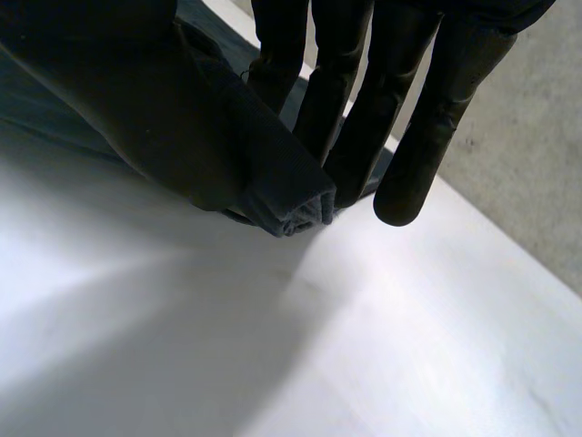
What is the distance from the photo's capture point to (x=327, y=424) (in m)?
0.162

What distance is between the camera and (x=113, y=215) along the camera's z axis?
18.2cm

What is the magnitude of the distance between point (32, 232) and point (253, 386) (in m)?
0.116

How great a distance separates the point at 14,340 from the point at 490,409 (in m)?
0.266

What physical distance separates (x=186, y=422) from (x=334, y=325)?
0.104m

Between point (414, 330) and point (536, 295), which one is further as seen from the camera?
point (536, 295)

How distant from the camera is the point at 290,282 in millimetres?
218

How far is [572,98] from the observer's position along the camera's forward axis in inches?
20.49

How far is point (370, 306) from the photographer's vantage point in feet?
0.801

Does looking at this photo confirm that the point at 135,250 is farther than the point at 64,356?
Yes

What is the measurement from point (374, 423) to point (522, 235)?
0.545m

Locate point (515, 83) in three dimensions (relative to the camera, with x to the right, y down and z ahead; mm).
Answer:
(356, -207, 555)

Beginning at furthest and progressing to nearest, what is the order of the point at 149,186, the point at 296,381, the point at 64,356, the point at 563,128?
the point at 563,128 → the point at 149,186 → the point at 296,381 → the point at 64,356

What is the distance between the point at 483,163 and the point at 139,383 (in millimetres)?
626

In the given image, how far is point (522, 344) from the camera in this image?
32.3 centimetres

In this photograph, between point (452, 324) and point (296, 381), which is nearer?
point (296, 381)

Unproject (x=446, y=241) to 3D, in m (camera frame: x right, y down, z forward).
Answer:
(0.183, 0.030, 0.412)

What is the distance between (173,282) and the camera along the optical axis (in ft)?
0.567

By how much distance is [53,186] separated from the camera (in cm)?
17.6

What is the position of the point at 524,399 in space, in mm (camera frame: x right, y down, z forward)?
(174, 135, 261)

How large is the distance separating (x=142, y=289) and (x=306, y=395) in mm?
91

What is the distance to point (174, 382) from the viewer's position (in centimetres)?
14.0

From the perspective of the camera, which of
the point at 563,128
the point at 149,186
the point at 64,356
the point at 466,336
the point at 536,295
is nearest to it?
the point at 64,356
